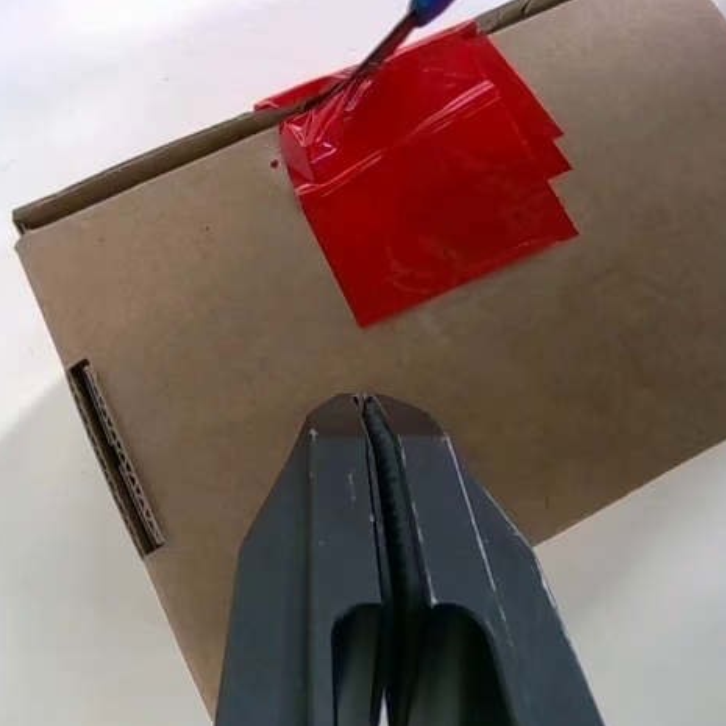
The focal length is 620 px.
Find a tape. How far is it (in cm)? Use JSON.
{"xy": [430, 167], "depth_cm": 11.5}
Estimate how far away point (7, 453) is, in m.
0.159
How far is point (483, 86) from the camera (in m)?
0.119
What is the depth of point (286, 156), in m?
0.117
